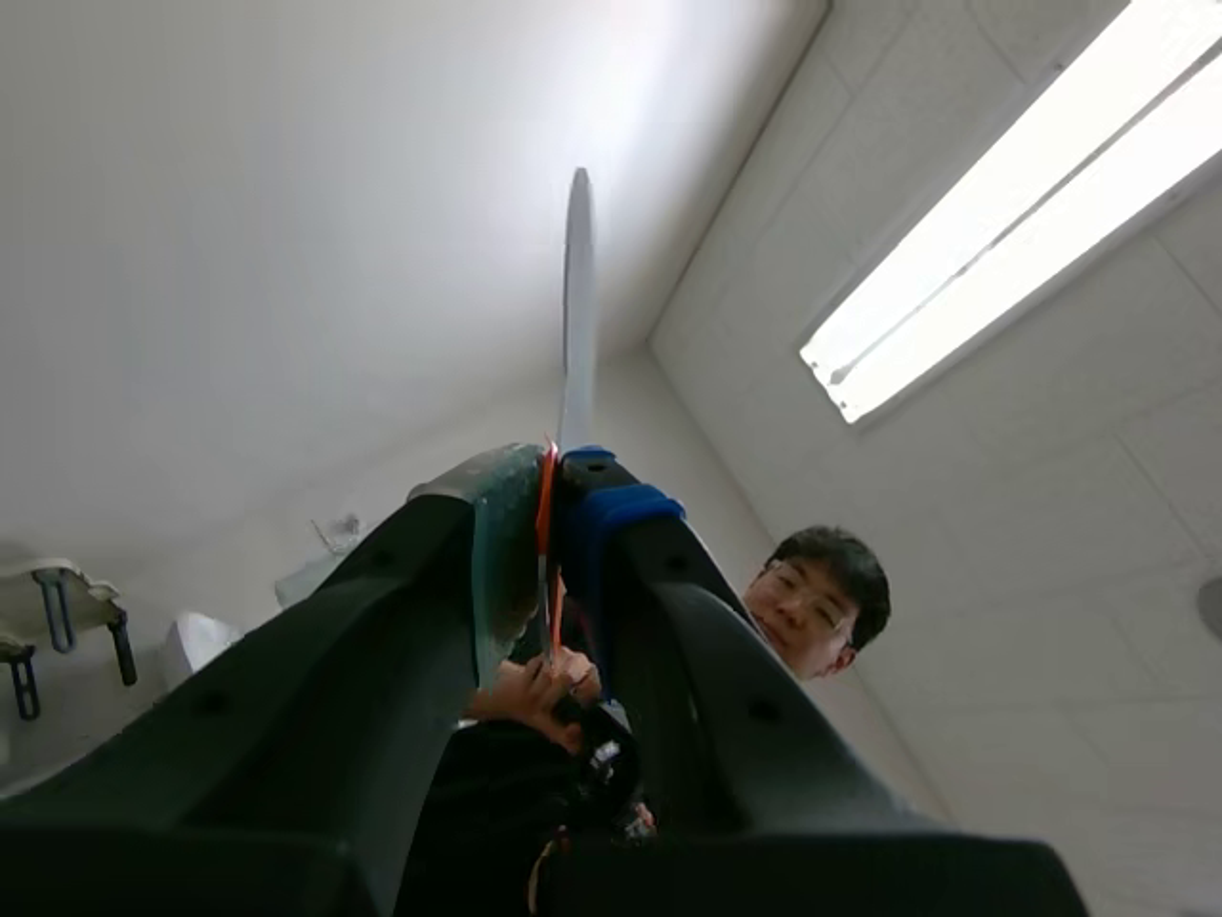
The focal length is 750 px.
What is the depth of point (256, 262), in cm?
137.7
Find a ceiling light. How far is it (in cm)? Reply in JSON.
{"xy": [1121, 128], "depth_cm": 115.1}
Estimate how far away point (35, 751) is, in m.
2.06
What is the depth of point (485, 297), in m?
1.92
